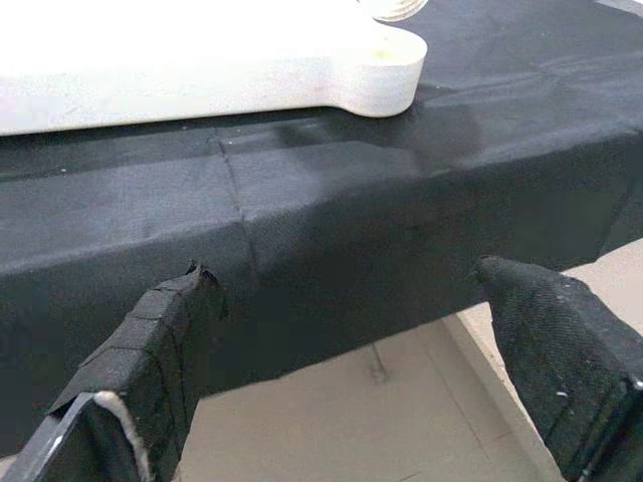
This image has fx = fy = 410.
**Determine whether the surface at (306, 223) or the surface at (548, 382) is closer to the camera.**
surface at (548, 382)

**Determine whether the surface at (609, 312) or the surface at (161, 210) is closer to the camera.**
surface at (609, 312)

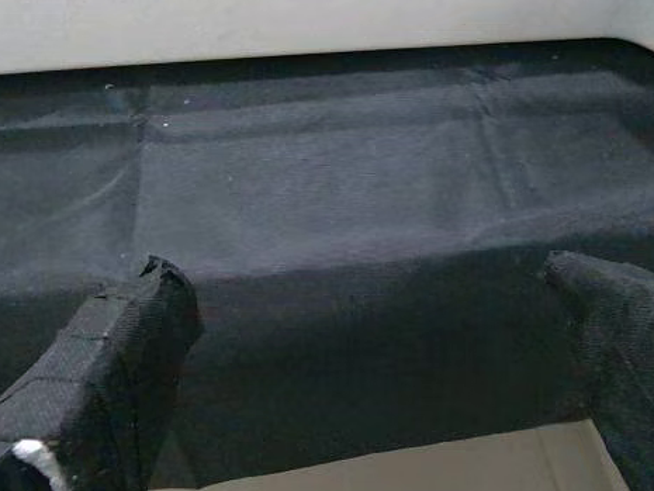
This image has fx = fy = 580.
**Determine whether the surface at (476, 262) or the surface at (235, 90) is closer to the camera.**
surface at (476, 262)

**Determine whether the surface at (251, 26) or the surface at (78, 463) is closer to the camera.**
surface at (78, 463)

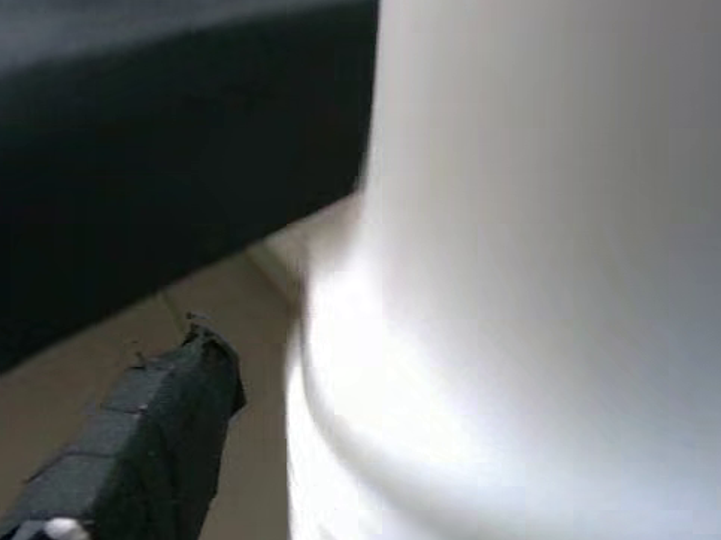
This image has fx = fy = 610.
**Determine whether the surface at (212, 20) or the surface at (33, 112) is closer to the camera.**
surface at (33, 112)

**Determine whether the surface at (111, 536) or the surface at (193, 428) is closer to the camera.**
surface at (111, 536)

